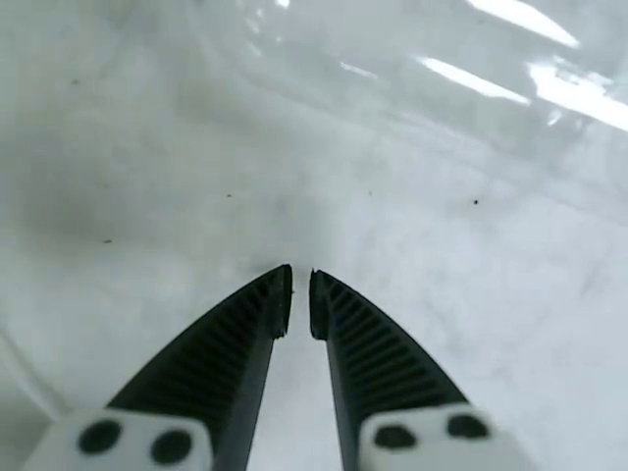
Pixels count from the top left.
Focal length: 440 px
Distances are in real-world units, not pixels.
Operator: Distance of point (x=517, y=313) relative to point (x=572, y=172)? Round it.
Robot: 4 centimeters.
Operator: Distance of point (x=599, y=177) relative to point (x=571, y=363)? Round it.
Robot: 6 centimeters.
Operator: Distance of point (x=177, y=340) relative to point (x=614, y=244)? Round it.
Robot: 12 centimeters.
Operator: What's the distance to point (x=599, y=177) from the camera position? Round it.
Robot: 12 centimeters.
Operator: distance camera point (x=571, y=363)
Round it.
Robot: 14 centimeters.
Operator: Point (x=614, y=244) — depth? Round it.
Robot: 13 centimeters.
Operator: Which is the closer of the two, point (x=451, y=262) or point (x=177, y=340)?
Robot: Point (x=177, y=340).
